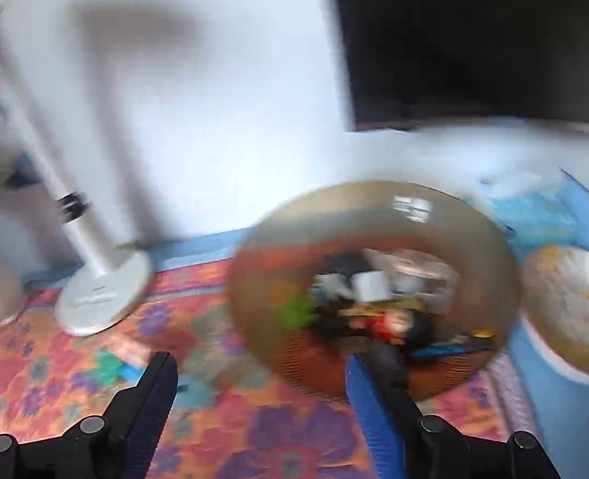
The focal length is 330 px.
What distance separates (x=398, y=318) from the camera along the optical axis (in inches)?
10.95

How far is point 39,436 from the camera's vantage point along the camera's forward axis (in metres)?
0.237

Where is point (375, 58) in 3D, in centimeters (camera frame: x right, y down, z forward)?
(7.9, -16.8, 27.2)

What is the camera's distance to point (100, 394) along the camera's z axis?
0.283 metres

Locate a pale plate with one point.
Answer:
(580, 311)

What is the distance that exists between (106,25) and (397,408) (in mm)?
465

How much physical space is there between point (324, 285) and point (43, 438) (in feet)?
1.163

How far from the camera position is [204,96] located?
38.0 centimetres

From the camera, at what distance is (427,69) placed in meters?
0.276

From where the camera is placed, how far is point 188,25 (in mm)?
322

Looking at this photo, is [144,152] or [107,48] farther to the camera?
[144,152]

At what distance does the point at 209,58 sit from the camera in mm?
351

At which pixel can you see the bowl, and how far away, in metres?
[461,224], 0.327 metres

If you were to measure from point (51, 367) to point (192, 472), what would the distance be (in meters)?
0.249

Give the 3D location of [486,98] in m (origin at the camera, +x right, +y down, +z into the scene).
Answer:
(0.205, -0.152, 0.288)

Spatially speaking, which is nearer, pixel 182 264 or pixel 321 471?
pixel 321 471

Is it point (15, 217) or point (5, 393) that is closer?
point (5, 393)

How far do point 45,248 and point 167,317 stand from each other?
0.345 metres

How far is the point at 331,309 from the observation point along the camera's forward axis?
1.037 ft
